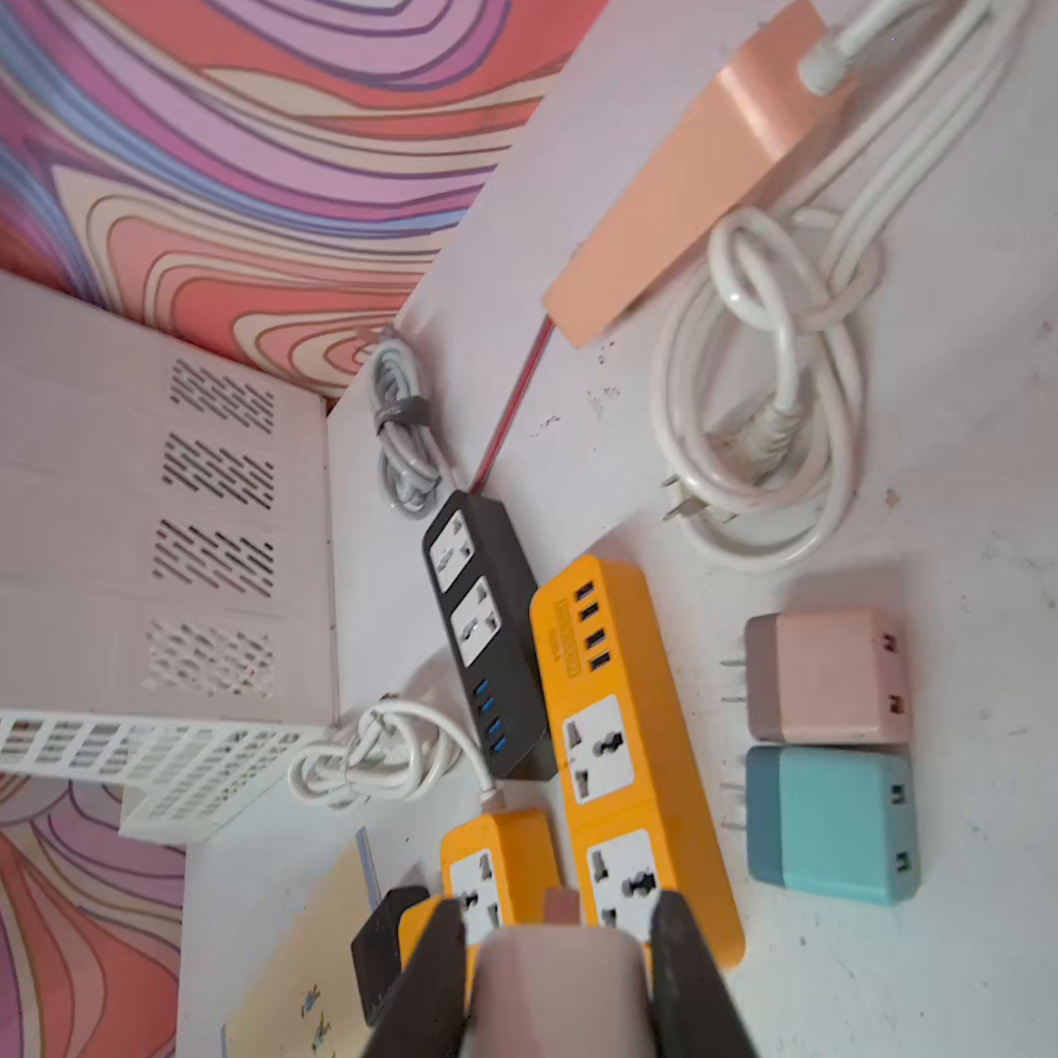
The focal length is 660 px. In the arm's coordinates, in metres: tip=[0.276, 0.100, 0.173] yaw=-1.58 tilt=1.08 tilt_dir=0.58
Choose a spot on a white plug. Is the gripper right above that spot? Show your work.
White plug: at (553, 1021)
Spot straight below the gripper: (953, 881)
Gap right in the picture ≈ 0.016 m, after correcting for the viewing angle (in raw pixels, the point is left of the landing spot)
Gap up in the picture ≈ -0.005 m
Picture right, in the arm's axes = (cos(yaw), sin(yaw)) = (cos(-1.58), sin(-1.58)) = (-0.009, -1.000)
Picture up, in the arm's axes = (-sin(yaw), cos(yaw)) = (1.000, -0.009)
Move = gap right × picture right + gap up × picture up = 0.016 × (-0.009, -1.000) + (-0.005) × (1.000, -0.009) = (-0.005, -0.016) m
Target = tip + move = (0.276, 0.100) + (-0.005, -0.016) = (0.271, 0.084) m
Distance to move = √((-0.005)² + (-0.016)²) = 0.017 m
Lined up (within 0.02 m)? 0.017 < 0.02, so yes
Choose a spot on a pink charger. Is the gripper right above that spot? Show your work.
Pink charger: at (822, 675)
Spot straight below the gripper: (953, 881)
Gap right in the picture ≈ -0.022 m
Gap up in the picture ≈ 0.059 m
Picture right, in the arm's axes = (cos(yaw), sin(yaw)) = (cos(-1.58), sin(-1.58)) = (-0.009, -1.000)
Picture up, in the arm's axes = (-sin(yaw), cos(yaw)) = (1.000, -0.009)
Move = gap right × picture right + gap up × picture up = -0.022 × (-0.009, -1.000) + 0.059 × (1.000, -0.009) = (0.059, 0.021) m
Target = tip + move = (0.276, 0.100) + (0.059, 0.021) = (0.335, 0.121) m
Distance to move = √(0.059² + 0.021²) = 0.063 m
Lined up (within 0.02 m)? 0.063 ≥ 0.02, so no
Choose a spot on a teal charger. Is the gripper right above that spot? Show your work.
Teal charger: at (828, 824)
Spot straight below the gripper: (953, 881)
Gap right in the picture ≈ -0.026 m
Gap up in the picture ≈ 0.015 m
Picture right, in the arm's axes = (cos(yaw), sin(yaw)) = (cos(-1.58), sin(-1.58)) = (-0.009, -1.000)
Picture up, in the arm's axes = (-sin(yaw), cos(yaw)) = (1.000, -0.009)
Move = gap right × picture right + gap up × picture up = -0.026 × (-0.009, -1.000) + 0.015 × (1.000, -0.009) = (0.015, 0.026) m
Target = tip + move = (0.276, 0.100) + (0.015, 0.026) = (0.291, 0.126) m
Distance to move = √(0.015² + 0.026²) = 0.030 m
Lined up (within 0.02 m)? 0.030 ≥ 0.02, so no
